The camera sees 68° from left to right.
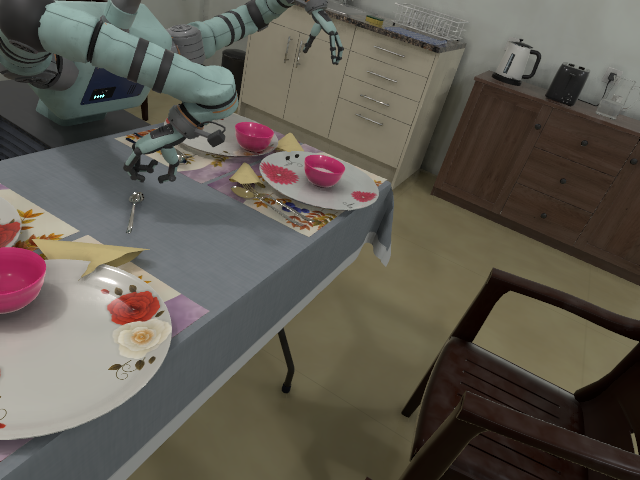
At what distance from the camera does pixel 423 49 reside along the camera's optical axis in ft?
8.825

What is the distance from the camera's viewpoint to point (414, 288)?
7.318 feet

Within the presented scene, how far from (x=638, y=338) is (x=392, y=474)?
763mm

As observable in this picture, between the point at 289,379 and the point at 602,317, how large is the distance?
908 mm

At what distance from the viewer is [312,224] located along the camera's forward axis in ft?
3.363

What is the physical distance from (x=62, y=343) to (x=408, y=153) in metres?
2.694

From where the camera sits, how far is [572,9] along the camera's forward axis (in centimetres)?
276.1

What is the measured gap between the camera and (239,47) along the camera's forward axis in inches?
155.41

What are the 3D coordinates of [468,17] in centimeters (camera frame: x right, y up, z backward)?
(95.5, 143.0, -303.9)

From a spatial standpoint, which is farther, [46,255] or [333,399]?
[333,399]

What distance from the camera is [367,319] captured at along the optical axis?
1963mm

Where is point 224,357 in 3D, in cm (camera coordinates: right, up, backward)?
(-16.7, -20.6, -82.8)

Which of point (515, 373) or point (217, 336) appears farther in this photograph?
point (515, 373)

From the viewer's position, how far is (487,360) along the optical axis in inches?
51.06

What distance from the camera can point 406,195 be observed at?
3.100m

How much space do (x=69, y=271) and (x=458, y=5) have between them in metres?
3.072

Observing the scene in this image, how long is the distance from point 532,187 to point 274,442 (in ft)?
7.287

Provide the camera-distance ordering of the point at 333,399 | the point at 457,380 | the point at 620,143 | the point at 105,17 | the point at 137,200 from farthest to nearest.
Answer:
1. the point at 620,143
2. the point at 333,399
3. the point at 457,380
4. the point at 105,17
5. the point at 137,200

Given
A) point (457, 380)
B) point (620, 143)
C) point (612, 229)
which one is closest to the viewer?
point (457, 380)

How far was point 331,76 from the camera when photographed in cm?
302.2

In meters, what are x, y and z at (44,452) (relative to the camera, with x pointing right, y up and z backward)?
(-0.296, -0.229, -0.508)

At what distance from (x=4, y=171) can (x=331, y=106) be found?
2.402 metres

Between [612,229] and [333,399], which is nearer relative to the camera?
[333,399]
